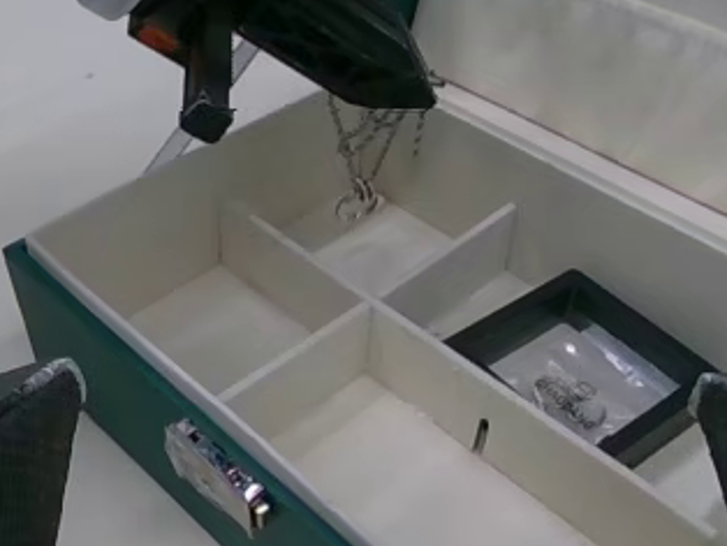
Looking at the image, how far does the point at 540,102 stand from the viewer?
13.94 inches

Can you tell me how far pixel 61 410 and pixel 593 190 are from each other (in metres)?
0.256

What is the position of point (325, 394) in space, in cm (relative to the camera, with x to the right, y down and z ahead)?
(-1.3, 4.1, 30.9)

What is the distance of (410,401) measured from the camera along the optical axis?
0.312 m

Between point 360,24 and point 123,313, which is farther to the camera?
point 123,313

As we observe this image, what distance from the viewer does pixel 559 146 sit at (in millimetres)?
341

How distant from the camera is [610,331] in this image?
0.329 m

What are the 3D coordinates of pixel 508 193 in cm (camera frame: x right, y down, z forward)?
(5.4, -3.0, 34.8)

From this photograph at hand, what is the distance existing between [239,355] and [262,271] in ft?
0.114

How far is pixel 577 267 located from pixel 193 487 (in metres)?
0.163

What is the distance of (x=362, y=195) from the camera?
0.396 m

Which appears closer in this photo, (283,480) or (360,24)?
(283,480)

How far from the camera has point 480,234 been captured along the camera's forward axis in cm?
33.6

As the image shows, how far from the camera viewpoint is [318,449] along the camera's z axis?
0.976 feet

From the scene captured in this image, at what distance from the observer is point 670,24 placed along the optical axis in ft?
1.036

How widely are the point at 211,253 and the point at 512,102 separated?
131 millimetres

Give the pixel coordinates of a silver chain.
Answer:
(369, 153)

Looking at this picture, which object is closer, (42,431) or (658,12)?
(42,431)
